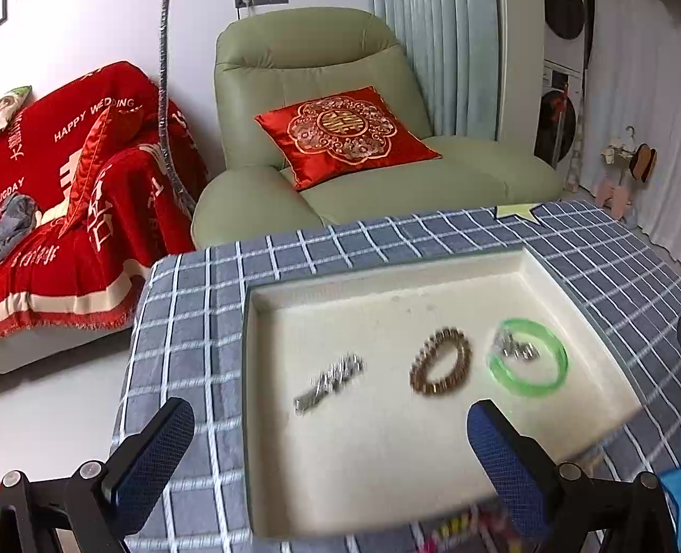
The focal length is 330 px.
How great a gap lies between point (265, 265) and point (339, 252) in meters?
0.09

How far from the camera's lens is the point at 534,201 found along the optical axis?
2.361 feet

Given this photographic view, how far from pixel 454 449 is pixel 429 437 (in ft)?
0.06

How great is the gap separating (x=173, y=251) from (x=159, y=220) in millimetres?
87

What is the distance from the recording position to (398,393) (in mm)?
221

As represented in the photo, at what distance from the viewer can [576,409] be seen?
7.60 inches

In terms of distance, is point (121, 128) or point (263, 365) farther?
point (121, 128)

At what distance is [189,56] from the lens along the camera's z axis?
1.13 metres

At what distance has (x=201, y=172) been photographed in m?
1.29

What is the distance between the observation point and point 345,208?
67.5cm

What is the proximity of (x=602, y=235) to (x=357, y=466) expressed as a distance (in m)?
0.50

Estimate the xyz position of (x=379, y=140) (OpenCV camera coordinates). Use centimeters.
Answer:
(10.8, -37.9, 84.6)

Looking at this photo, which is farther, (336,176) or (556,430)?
(336,176)

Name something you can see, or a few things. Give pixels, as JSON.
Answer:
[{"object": "brown bracelet", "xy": [441, 363]}, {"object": "chain", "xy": [328, 384]}, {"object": "bangle", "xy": [530, 358]}]

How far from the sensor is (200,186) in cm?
121.3

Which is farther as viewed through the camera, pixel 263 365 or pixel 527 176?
pixel 527 176

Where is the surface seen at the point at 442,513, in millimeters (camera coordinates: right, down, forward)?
(64, 140, 152)

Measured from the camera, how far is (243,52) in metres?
0.92
